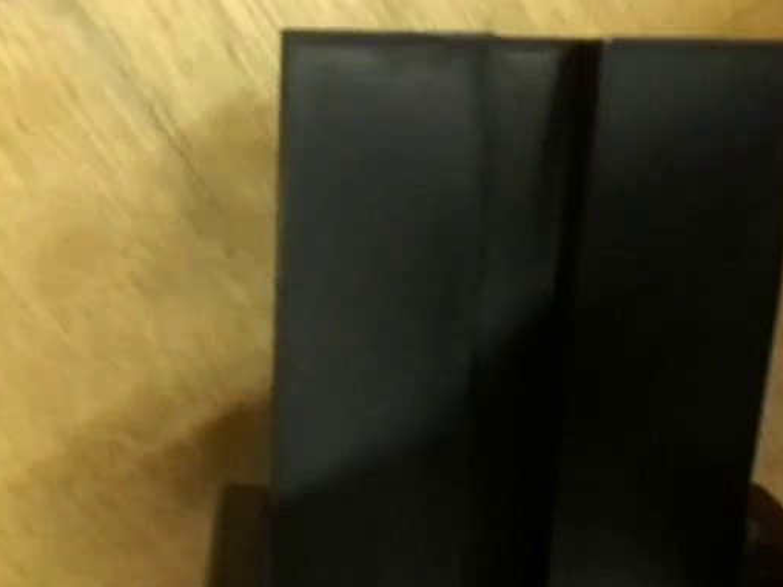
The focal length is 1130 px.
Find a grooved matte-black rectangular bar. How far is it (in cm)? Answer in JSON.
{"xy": [680, 225], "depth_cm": 13.2}
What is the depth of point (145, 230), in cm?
20.2
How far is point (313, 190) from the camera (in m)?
0.13
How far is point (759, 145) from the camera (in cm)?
13.0
